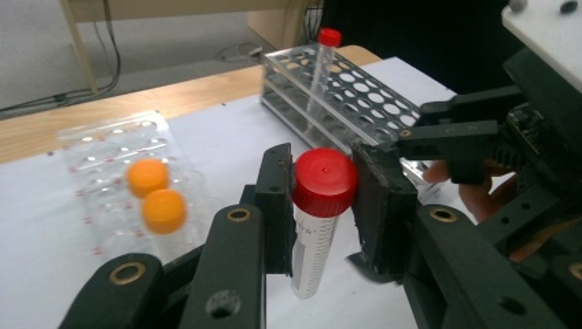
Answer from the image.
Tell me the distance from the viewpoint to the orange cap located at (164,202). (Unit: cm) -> 14.6
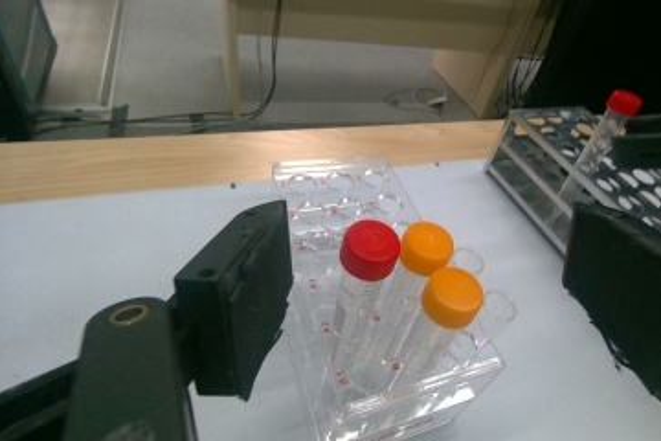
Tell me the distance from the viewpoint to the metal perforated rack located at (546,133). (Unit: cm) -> 35.5
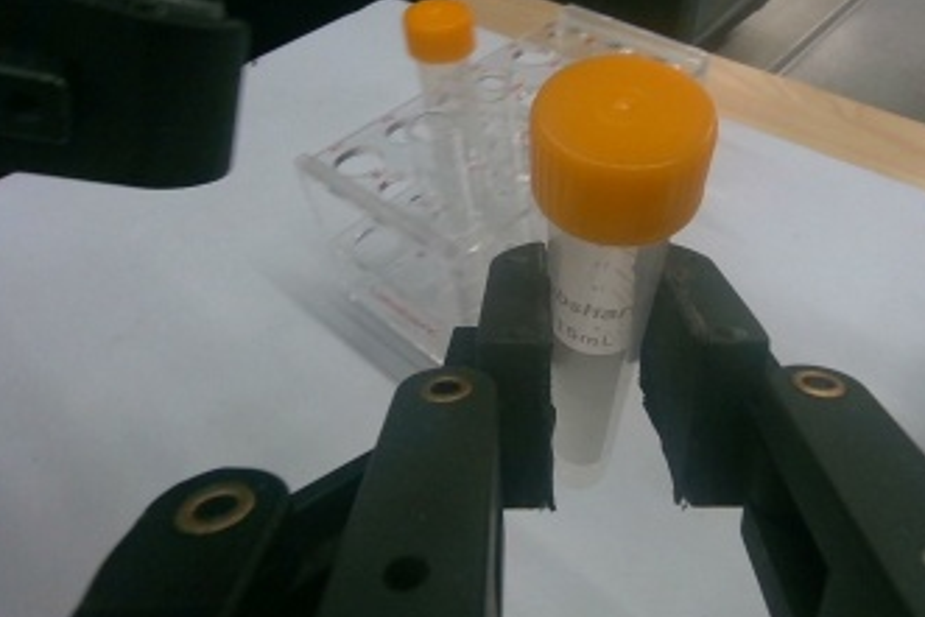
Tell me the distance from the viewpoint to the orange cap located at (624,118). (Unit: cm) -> 5.9
